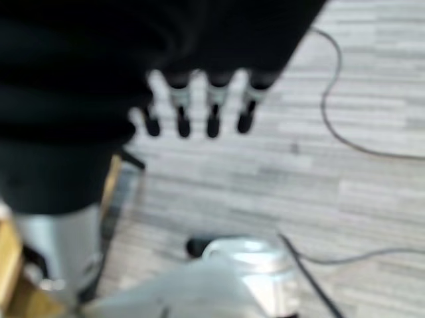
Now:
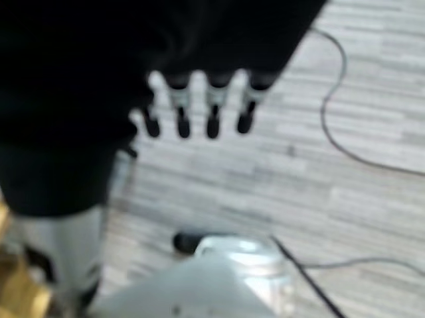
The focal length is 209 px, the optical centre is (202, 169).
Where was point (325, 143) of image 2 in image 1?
[328, 137]
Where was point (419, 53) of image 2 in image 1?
[415, 39]
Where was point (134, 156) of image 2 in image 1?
[142, 167]
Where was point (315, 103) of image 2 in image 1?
[314, 99]
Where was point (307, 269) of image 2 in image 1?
[323, 266]
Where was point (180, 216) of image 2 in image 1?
[191, 222]
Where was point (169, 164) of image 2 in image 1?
[175, 172]
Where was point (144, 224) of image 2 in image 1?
[156, 232]
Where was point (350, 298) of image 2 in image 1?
[369, 292]
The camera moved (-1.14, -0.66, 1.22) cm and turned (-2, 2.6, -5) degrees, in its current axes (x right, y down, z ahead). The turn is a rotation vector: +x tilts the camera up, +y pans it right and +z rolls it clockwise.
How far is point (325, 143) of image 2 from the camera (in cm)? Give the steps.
In image 1: (328, 137)
Lens distortion: small
Corrected for the turn = (328, 137) rotated by (2, -2.6, 5) degrees = (319, 141)
Disparity in x = 319 − 325 = -6 px, too small to triangulate
Depth by eye ≈ 59.9 cm
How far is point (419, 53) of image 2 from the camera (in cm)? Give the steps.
In image 1: (415, 39)
Lens distortion: too large to triangulate
Depth by eye ≈ 63.2 cm
